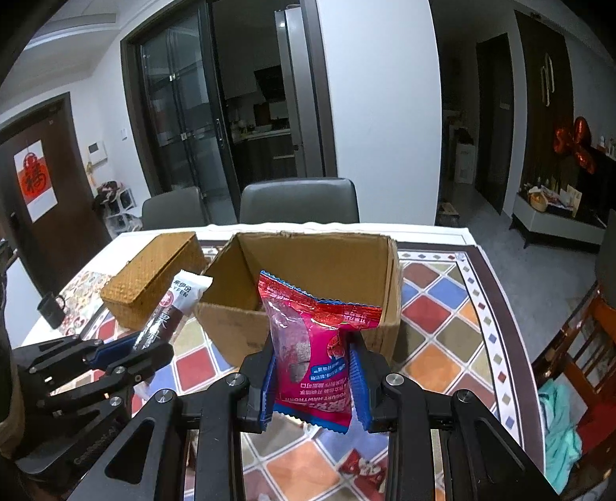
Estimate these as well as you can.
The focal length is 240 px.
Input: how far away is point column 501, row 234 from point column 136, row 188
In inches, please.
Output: ~132.3 in
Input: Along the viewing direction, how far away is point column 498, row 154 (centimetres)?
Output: ~198.4 cm
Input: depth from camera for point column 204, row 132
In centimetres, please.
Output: ~147.6 cm
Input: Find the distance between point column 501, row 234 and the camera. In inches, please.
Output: ~68.6 in
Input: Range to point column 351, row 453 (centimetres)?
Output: ~19.7 cm
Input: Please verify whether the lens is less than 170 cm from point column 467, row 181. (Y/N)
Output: N
